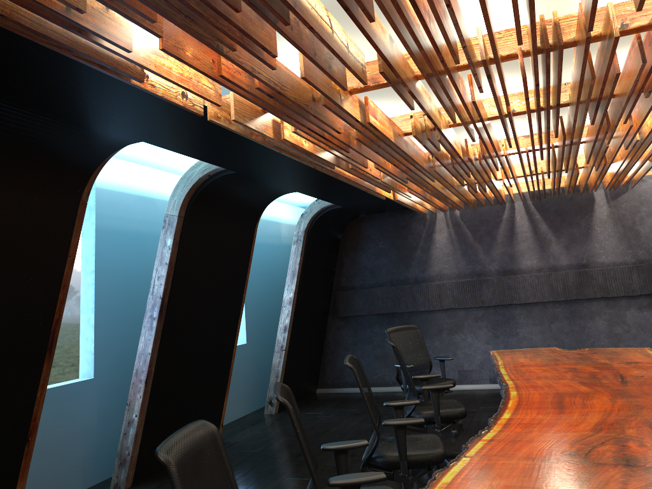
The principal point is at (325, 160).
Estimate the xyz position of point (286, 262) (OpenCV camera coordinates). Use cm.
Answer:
(-77, 198, 1091)

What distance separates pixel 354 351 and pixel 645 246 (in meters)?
5.05

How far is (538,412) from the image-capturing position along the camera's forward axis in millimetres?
3748

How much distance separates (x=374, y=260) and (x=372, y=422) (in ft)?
20.2

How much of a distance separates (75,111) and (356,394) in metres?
7.62

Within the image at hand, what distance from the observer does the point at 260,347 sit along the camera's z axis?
9404 mm

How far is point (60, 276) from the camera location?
453 centimetres

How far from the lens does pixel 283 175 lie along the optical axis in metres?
6.20

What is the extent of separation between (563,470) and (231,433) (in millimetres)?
5886

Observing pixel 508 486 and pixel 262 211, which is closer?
pixel 508 486

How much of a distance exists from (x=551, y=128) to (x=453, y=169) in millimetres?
1825

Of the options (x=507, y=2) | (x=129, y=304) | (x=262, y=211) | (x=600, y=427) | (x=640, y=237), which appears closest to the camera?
(x=600, y=427)

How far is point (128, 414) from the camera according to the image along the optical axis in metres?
5.67

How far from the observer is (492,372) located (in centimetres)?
904

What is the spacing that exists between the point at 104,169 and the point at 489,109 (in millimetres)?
4478

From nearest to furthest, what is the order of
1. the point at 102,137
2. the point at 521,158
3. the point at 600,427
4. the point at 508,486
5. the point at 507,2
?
the point at 508,486, the point at 600,427, the point at 507,2, the point at 102,137, the point at 521,158

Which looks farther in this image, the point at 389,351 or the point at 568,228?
the point at 389,351

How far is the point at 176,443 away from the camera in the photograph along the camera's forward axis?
2175 millimetres

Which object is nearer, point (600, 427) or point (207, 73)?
point (207, 73)

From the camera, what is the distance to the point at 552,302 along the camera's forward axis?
8.92m

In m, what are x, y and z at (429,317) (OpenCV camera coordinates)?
(1.77, 2.68, 9.57)

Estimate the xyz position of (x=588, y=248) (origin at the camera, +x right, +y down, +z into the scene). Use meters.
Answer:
(4.17, 1.40, 8.87)

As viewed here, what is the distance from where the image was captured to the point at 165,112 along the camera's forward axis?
3890 millimetres
